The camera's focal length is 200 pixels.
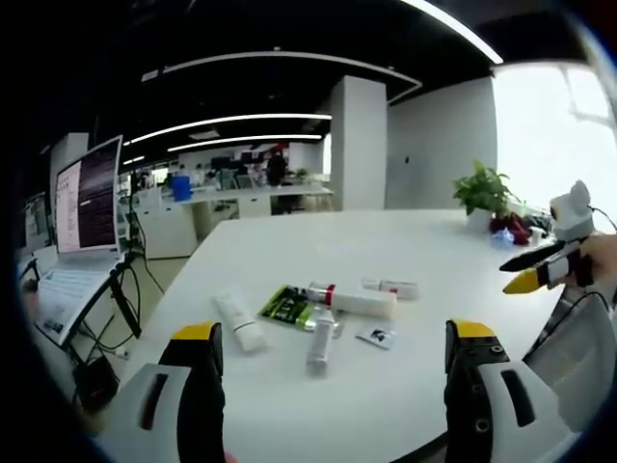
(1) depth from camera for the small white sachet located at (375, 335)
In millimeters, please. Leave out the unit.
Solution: 303
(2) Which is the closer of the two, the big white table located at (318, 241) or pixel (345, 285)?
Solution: pixel (345, 285)
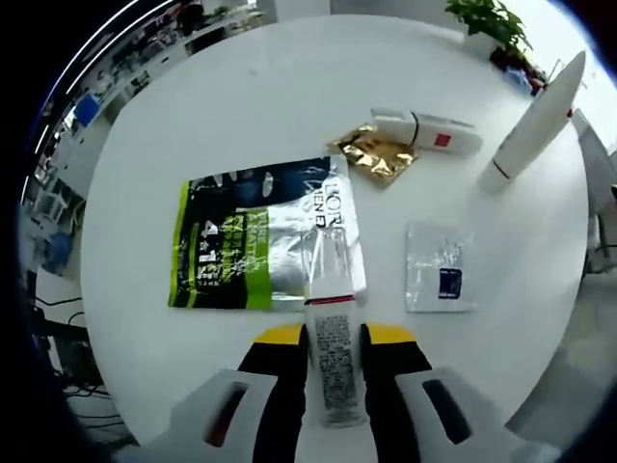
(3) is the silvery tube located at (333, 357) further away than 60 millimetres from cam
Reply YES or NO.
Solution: YES
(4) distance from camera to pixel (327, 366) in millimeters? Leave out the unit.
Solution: 94
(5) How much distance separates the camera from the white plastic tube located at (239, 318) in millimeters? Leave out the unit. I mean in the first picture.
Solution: 296
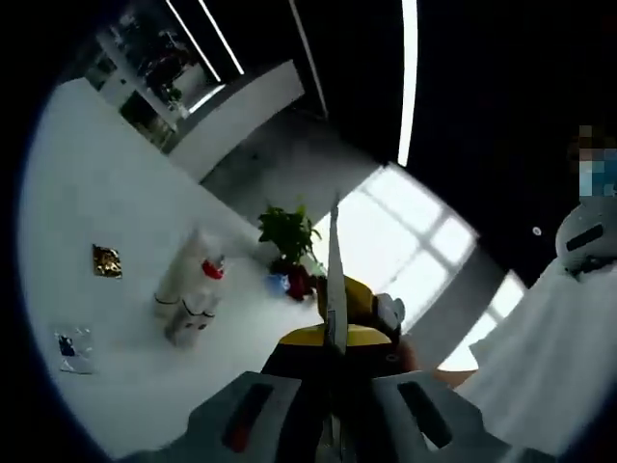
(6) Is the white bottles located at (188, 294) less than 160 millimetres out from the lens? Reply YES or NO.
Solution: NO
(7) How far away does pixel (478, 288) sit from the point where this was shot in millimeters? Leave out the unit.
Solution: 1984
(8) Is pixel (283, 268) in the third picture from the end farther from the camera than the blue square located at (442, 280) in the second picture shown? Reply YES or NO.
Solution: YES
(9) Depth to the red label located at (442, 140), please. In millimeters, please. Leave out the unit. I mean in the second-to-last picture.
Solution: 157
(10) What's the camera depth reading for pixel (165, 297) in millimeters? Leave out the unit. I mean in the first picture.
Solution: 356
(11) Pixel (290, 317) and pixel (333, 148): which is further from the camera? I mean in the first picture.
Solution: pixel (333, 148)
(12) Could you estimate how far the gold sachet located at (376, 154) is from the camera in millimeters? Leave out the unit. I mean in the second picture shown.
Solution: 165
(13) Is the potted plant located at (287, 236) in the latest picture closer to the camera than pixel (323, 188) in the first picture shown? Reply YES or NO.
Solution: YES
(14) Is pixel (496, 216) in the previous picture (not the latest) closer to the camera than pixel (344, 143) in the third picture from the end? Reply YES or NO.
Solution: YES
